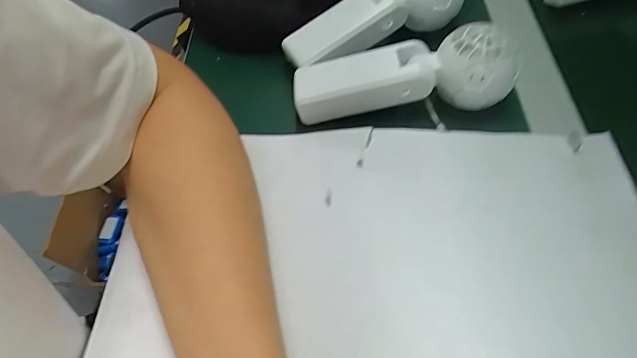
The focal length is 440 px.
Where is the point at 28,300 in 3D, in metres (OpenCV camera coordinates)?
(-0.154, 0.065, 0.233)

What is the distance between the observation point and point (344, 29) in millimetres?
365

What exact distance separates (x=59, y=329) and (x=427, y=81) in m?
0.287

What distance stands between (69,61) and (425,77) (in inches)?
8.97

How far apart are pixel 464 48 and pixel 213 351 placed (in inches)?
10.18

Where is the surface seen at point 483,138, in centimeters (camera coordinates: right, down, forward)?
(12.4, -3.1, 32.9)

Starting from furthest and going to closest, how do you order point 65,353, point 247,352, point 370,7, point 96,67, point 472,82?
point 370,7 > point 472,82 > point 65,353 > point 96,67 > point 247,352

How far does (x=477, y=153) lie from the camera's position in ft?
1.074

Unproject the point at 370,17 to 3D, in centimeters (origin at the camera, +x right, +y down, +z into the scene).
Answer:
(4.3, -13.4, 36.2)

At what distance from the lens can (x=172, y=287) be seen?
0.240 meters

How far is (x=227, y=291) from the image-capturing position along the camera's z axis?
22.0cm

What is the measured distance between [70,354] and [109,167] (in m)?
0.118

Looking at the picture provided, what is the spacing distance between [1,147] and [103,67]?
0.218ft

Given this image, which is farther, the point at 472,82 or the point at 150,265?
the point at 472,82

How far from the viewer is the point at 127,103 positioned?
256 millimetres

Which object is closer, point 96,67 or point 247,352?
point 247,352

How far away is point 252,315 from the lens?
0.709 ft

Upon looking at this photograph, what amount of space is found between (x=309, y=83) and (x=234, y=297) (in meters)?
0.186

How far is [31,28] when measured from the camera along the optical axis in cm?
21.4

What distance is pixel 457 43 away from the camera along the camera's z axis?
0.322 metres

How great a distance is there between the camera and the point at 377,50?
0.345 m

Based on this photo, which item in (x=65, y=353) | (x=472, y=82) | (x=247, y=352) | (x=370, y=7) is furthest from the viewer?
(x=370, y=7)

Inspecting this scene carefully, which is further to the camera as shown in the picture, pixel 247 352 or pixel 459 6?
pixel 459 6
